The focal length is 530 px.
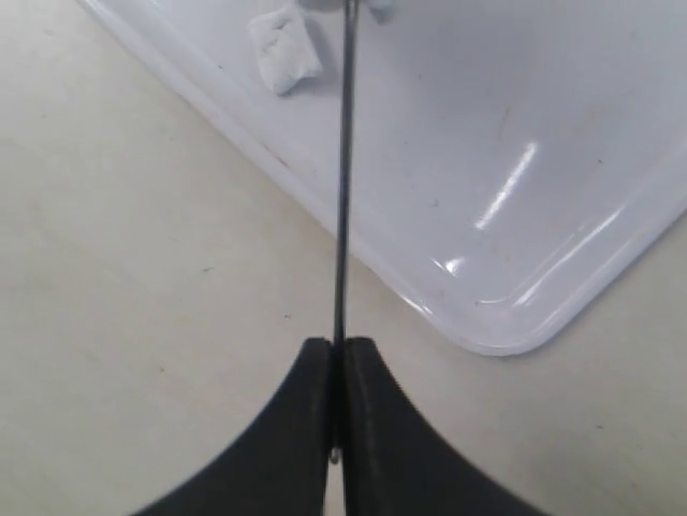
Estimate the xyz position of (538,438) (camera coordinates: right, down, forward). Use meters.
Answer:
(0.083, 0.085, 0.226)

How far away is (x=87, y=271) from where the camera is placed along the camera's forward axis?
23.0 centimetres

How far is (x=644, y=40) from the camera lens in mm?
203

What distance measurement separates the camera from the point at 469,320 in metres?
0.22

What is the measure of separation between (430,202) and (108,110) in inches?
5.45

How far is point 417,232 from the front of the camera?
8.55 inches

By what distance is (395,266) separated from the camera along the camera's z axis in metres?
0.22

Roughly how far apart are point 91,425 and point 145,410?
2.6 centimetres

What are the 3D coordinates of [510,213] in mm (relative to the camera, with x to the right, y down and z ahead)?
(68, -9, 214)

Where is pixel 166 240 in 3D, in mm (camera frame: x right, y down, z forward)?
(-74, 2, 227)

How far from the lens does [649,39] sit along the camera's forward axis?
20.3 cm

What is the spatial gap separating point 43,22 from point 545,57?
20.2 cm

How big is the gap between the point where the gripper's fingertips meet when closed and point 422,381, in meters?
0.12

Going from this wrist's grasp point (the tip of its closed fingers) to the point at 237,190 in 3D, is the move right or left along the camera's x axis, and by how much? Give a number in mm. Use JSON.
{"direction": "left", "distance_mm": 43}

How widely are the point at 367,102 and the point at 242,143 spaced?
0.05 m

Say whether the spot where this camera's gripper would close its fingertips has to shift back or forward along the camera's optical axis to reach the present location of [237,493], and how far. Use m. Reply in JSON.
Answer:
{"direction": "back", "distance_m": 0.058}

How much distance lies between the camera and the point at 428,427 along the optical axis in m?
0.08

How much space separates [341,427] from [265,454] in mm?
38

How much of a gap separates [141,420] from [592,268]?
201 mm

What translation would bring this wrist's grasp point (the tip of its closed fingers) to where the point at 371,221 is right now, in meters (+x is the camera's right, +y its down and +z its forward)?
(0.013, -0.038, 0.097)

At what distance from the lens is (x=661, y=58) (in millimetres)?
203

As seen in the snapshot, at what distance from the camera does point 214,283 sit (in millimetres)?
228
